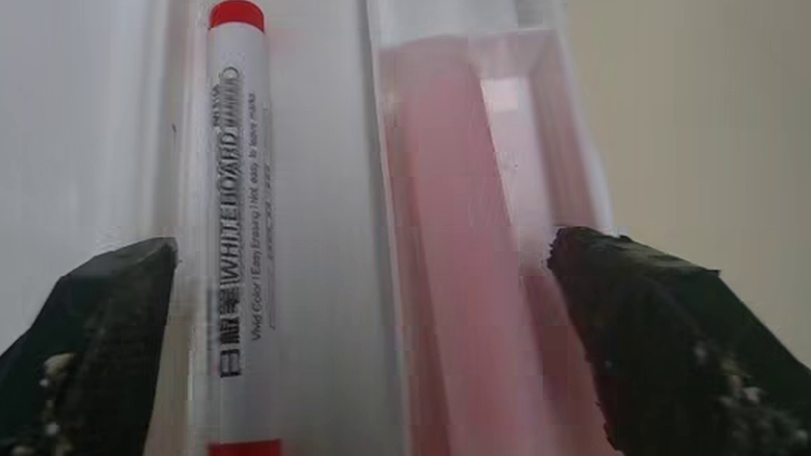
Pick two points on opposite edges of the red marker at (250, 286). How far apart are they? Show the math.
True size: about 1.1 cm
Endpoints: (214, 287), (271, 286)
Size in pixels = sqrt((271 - 214)^2 + (287 - 286)^2) = 57 px
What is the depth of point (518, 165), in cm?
12.3
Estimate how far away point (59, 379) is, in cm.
6.3
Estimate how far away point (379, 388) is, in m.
0.113
